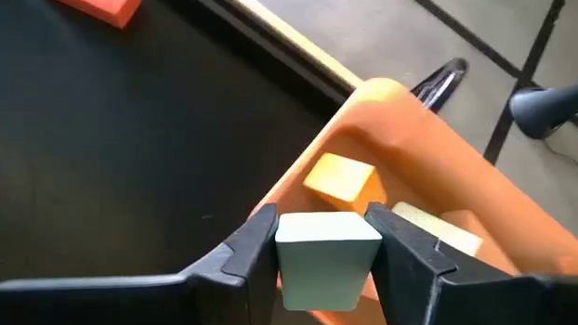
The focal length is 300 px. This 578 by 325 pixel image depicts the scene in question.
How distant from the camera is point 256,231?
8.0 centimetres

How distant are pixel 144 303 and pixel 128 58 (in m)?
0.220

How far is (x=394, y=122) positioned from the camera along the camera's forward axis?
179 millimetres

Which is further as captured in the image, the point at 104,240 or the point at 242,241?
the point at 104,240

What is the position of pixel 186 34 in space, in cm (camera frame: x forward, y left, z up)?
(22.7, 7.7, 9.5)

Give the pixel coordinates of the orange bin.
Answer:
(430, 197)

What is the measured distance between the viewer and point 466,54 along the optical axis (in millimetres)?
1420

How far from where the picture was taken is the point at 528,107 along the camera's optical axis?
4.460 feet

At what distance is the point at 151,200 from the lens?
19.3 cm

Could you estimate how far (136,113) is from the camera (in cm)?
20.4

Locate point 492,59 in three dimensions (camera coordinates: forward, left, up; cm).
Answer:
(146.1, -100.3, 50.7)

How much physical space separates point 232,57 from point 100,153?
0.113 metres

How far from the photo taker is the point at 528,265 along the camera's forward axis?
19.3 cm

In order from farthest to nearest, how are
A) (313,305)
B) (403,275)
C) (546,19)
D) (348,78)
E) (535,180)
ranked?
(546,19) → (535,180) → (348,78) → (313,305) → (403,275)

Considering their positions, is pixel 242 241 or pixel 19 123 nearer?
pixel 242 241

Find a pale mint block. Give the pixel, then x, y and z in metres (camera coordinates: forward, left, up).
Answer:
(325, 258), at (0.087, -0.011, -0.028)

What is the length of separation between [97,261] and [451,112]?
1406mm

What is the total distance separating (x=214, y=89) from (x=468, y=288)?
206mm

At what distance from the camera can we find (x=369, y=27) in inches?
51.76
